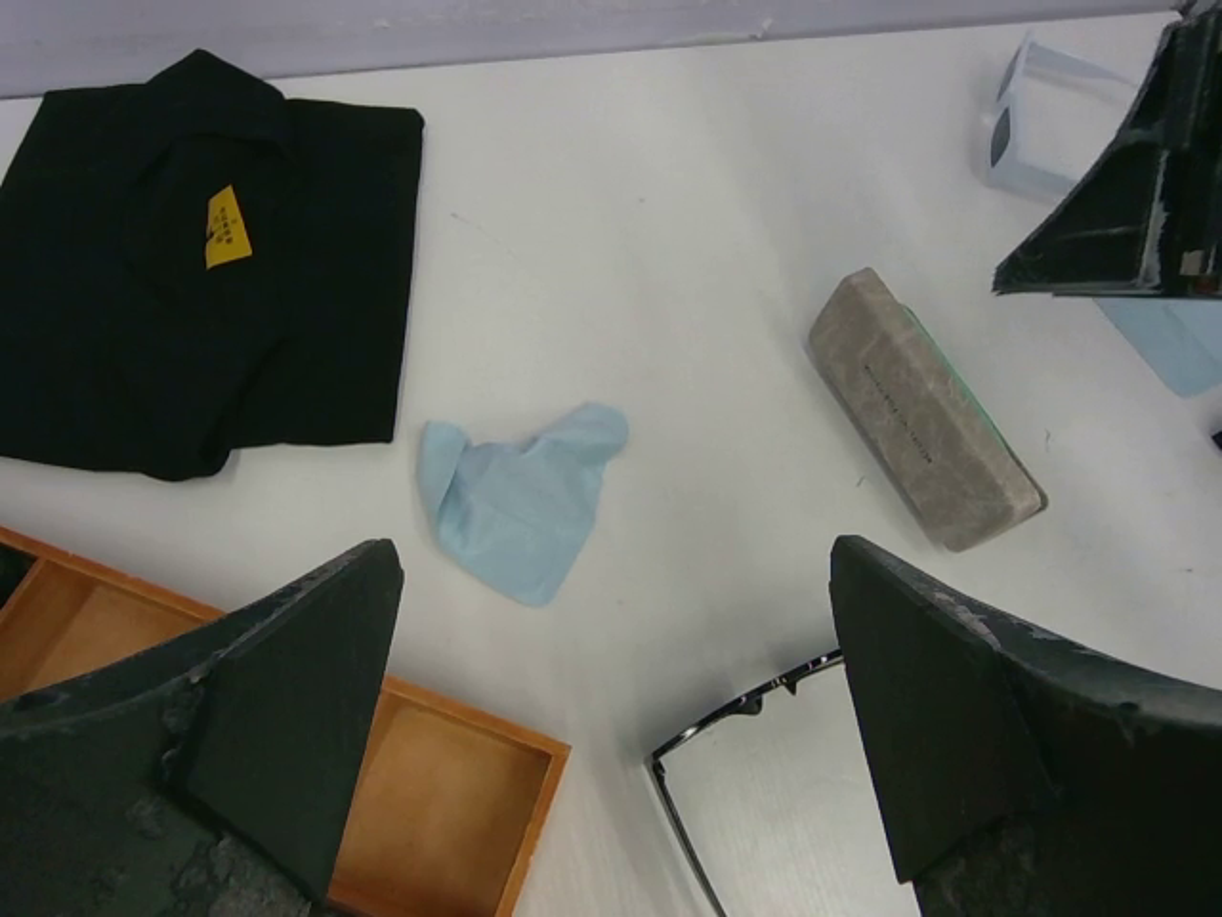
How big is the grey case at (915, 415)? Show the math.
Actual span ≈ 15.7 cm
Opposite edges: (830, 299), (1000, 532)
Span in the image = √((1000 - 830)² + (532 - 299)²) = 288 px
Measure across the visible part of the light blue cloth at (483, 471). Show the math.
Actual span ≈ 10.5 cm
Opposite edges: (421, 446), (595, 516)
Span in the image = √((595 - 421)² + (516 - 446)²) = 188 px
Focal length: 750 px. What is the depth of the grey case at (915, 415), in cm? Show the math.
Distance from the camera = focal length × actual span / span in the image = 750 × 15.7 / 288 = 40.9 cm
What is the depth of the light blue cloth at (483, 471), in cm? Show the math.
Distance from the camera = focal length × actual span / span in the image = 750 × 10.5 / 188 = 41.9 cm
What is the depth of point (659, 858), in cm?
35.6
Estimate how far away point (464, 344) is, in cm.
46.2
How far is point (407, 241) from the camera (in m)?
0.481
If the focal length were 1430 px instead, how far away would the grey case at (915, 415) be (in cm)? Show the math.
Distance from the camera = focal length × actual span / span in the image = 1430 × 15.7 / 288 = 78.0 cm
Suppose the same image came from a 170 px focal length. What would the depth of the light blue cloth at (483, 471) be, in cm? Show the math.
Distance from the camera = focal length × actual span / span in the image = 170 × 10.5 / 188 = 9.5 cm
